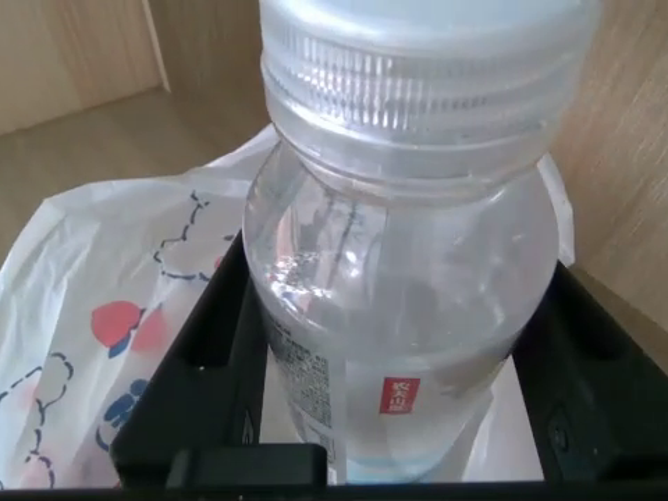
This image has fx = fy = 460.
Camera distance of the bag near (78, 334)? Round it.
22 cm
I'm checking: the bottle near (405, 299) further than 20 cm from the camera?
Nope
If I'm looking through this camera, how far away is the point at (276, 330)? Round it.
9 cm
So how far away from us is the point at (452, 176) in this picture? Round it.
7 cm
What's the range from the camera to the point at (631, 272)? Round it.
32 cm
